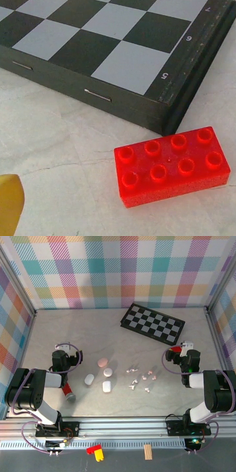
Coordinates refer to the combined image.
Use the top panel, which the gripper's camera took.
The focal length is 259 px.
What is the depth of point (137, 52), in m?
0.185
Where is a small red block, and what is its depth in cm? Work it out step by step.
Position in the image: (171, 164)
Opposite edges: (117, 178), (224, 153)
Apparent size = sqrt((224 - 117)^2 + (178 - 153)^2) = 110 px
Physical size ≈ 6.3 cm
Distance from the camera = focal length * physical size / apparent size = 259 * 6.3 / 110 = 14.8 cm
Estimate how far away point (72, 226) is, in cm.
15.3
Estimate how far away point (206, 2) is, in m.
0.215
